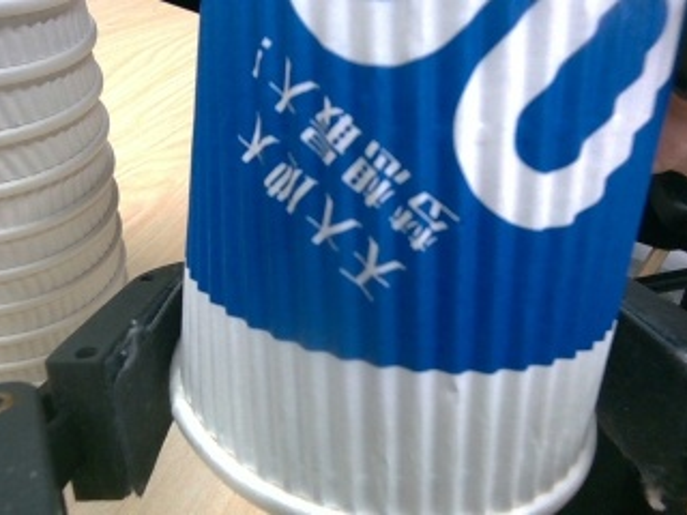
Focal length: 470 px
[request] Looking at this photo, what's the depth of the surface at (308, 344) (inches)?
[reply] 2.2 inches.
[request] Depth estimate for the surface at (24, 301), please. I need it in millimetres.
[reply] 147 millimetres.
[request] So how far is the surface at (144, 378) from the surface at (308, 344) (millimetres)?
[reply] 31 millimetres.
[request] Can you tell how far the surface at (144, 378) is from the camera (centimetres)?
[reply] 7.0 centimetres.
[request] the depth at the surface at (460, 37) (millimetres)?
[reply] 44 millimetres.
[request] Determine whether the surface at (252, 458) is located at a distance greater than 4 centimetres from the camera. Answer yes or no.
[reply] Yes.
